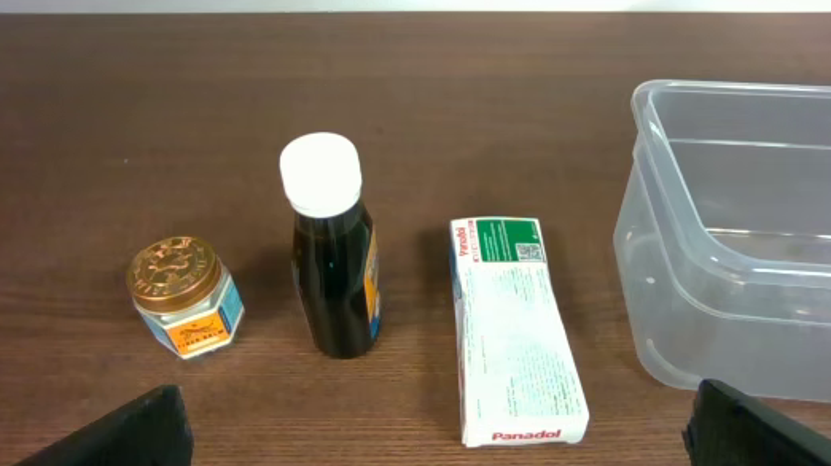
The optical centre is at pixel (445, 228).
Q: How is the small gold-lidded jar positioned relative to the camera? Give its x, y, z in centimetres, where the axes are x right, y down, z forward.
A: -11.6, 3.1, 22.9
